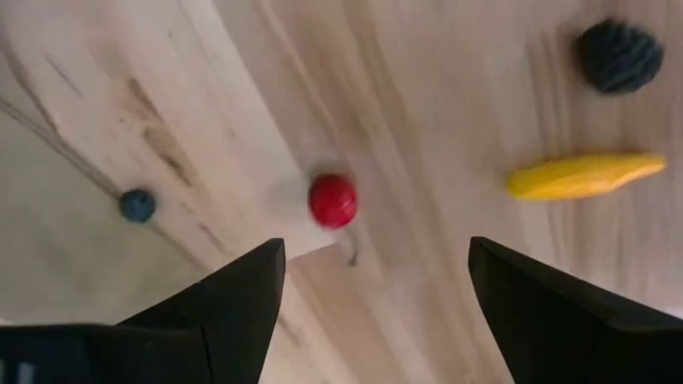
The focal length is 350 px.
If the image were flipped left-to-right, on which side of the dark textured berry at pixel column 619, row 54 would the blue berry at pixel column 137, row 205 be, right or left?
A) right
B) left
A)
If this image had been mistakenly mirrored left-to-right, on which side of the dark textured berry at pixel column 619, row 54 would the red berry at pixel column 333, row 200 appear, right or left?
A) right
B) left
A)
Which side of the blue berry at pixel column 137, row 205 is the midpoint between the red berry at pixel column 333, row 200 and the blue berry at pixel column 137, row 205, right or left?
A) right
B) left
A)
